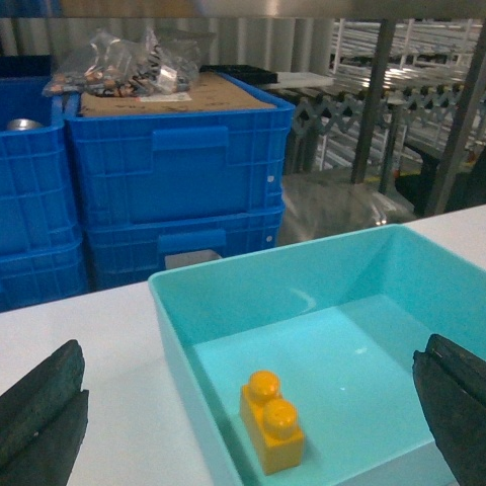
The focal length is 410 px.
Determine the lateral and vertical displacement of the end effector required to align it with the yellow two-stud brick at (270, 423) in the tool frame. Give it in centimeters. Right 3.0 cm, down 19.2 cm.
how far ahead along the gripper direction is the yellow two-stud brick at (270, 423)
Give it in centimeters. About 12.0 cm.
